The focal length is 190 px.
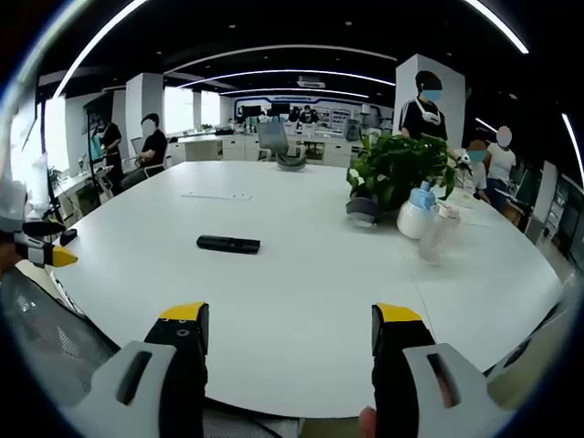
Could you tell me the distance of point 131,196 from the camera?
684 mm

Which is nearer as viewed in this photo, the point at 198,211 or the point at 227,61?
the point at 198,211

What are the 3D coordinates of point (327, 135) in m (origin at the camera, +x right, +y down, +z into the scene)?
(0.652, -1.495, 3.161)

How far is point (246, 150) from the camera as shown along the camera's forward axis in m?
2.720

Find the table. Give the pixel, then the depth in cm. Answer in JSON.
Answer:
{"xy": [301, 301], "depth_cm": 30.4}

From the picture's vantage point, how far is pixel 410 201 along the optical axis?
1.480 ft

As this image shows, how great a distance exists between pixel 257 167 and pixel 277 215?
0.593m

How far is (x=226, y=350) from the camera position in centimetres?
21.3

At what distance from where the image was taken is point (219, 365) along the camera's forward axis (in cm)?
19.0

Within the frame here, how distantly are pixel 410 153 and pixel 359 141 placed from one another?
9.025ft

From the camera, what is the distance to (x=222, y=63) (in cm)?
342.7

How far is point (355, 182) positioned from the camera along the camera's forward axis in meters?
0.613

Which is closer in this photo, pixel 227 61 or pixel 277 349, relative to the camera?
pixel 277 349

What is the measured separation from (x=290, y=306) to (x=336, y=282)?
0.335 feet

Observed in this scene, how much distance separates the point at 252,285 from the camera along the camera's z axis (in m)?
0.331

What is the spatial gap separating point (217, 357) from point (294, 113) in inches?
222.88

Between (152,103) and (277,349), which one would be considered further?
(152,103)

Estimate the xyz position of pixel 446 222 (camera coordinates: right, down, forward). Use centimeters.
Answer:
(33.6, 0.6, 31.4)
